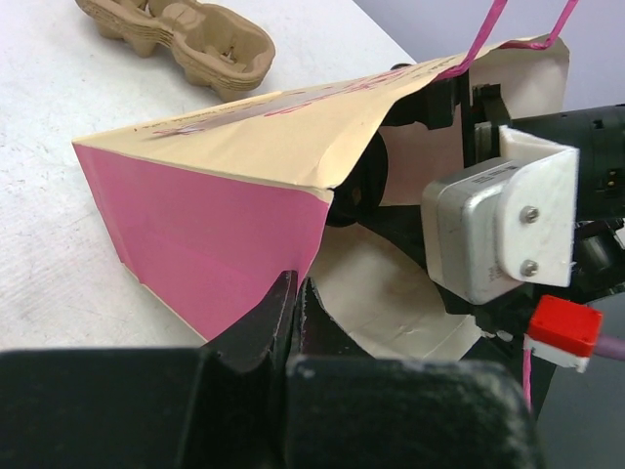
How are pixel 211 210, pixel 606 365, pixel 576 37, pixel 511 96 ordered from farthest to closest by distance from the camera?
pixel 576 37 → pixel 606 365 → pixel 511 96 → pixel 211 210

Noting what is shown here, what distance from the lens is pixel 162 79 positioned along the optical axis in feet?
1.448

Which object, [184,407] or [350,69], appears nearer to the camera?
[184,407]

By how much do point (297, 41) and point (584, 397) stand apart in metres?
0.629

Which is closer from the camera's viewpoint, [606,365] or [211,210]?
[211,210]

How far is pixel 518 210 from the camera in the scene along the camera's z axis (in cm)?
12.1

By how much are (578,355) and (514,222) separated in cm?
5.0

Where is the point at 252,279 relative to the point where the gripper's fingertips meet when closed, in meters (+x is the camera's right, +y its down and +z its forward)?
(-0.020, 0.001, 0.018)

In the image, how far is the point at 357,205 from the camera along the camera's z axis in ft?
0.972

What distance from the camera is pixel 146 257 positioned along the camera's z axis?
0.265 meters

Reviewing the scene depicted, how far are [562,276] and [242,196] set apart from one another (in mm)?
119

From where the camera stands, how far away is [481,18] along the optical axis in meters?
0.637

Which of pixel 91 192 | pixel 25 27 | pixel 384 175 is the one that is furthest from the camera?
pixel 25 27

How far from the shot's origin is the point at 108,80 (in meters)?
0.412

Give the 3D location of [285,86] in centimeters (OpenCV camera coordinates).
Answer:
(-3.4, -20.6, 51.9)

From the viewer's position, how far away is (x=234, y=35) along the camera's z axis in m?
0.457

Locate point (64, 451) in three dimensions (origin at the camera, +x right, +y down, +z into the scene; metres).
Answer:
(-0.018, 0.016, 0.029)

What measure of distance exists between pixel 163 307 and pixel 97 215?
0.104 m

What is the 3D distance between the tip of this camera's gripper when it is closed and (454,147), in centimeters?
15.5

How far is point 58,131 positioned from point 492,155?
382 millimetres

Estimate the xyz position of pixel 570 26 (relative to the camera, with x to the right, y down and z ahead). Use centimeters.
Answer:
(39.2, -31.9, 57.1)

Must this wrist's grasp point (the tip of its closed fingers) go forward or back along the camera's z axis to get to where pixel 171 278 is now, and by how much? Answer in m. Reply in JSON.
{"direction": "forward", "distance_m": 0.093}

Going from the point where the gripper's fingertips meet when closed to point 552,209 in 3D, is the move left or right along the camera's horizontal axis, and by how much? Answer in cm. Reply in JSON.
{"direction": "right", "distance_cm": 8.5}

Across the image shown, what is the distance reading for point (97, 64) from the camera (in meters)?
0.415

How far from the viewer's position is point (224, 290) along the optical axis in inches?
7.55

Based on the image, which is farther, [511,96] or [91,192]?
[91,192]
